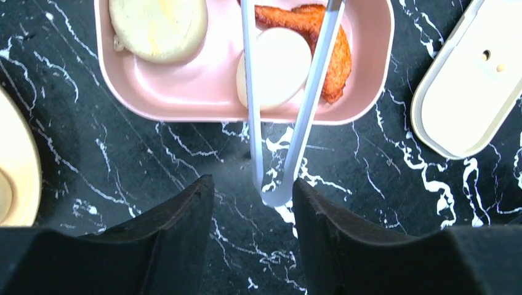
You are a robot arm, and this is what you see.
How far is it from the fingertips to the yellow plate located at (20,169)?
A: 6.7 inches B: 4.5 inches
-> A: 6.7 inches
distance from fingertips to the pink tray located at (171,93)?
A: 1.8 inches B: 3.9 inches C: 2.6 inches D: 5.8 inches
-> B: 3.9 inches
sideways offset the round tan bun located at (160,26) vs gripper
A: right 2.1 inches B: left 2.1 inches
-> B: left 2.1 inches
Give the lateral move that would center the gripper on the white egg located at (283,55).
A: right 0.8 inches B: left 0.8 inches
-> A: right 0.8 inches
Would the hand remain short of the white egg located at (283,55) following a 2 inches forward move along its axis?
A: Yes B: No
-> A: Yes
